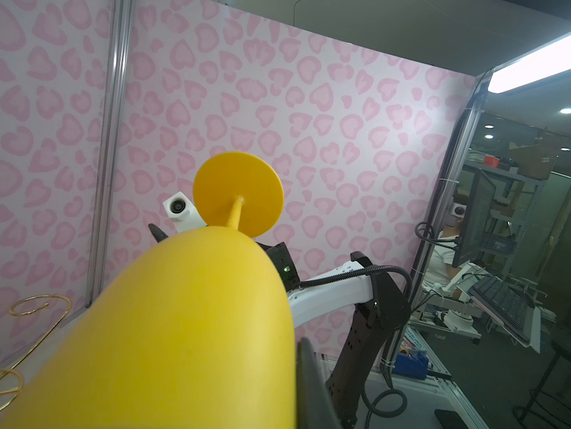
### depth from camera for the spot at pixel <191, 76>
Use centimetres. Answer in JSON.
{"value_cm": 71.9}

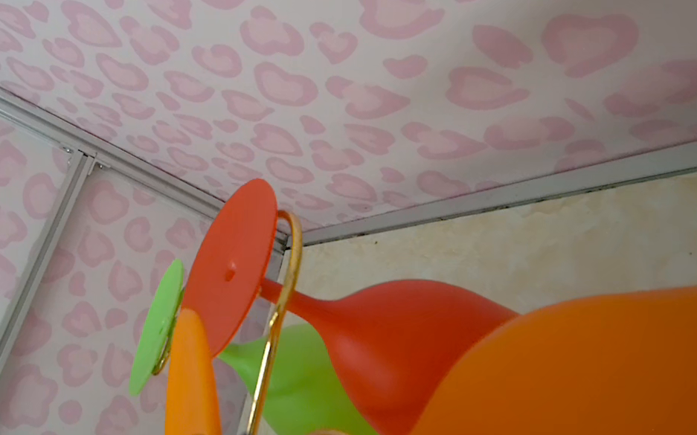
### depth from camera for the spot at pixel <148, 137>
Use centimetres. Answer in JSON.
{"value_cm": 72.7}

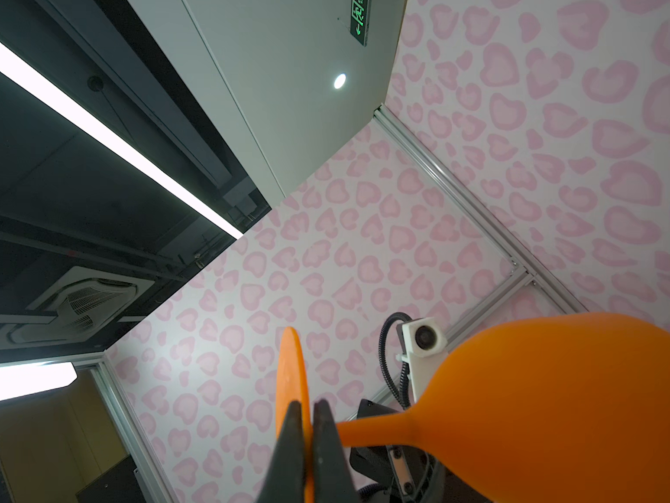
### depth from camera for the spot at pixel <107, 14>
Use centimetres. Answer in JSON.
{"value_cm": 145.9}

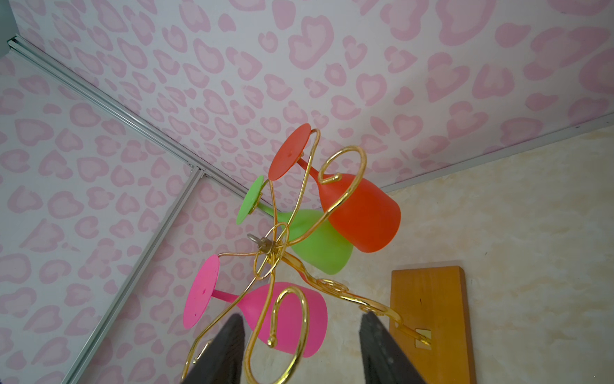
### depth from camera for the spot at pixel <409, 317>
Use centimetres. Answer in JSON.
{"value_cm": 39.7}

